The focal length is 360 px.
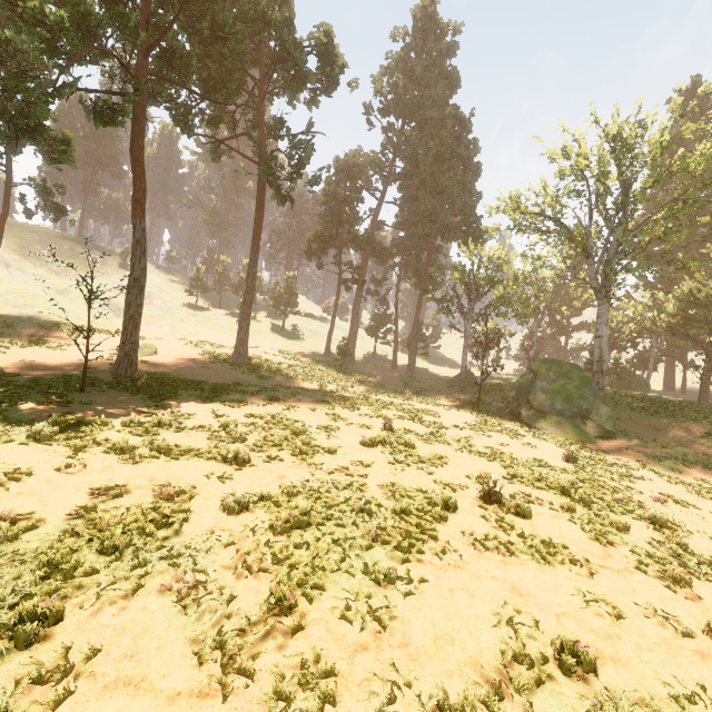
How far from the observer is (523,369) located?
74438 mm

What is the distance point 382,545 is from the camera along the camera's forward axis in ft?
23.9

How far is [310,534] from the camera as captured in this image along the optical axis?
7.26 meters

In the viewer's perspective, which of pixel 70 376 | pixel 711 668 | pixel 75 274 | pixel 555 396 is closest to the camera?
pixel 711 668

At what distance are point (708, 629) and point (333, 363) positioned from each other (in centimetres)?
3435

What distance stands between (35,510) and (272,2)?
29480 mm

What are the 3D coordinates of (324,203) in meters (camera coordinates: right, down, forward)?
(-3.89, -18.76, 43.66)

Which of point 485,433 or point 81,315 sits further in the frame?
point 81,315

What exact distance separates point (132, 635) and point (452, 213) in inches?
1750

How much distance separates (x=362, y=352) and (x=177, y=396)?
37328mm

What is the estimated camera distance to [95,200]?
71.6m

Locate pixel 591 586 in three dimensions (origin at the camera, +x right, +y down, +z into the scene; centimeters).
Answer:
(466, 457, 705)

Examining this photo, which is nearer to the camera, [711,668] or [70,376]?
[711,668]

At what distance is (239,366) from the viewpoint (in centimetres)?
2803

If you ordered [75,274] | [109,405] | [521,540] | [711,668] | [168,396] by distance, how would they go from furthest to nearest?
1. [75,274]
2. [168,396]
3. [109,405]
4. [521,540]
5. [711,668]

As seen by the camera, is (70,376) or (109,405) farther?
(70,376)

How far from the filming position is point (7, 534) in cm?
577

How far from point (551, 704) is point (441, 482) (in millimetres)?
6608

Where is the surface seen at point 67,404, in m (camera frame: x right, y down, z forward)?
(-10.49, 1.76, 12.94)

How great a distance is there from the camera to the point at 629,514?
435 inches

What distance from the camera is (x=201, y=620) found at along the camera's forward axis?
4.90 meters

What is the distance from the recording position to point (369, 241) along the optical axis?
41.7 m

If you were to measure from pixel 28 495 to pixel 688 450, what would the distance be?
97.6 ft
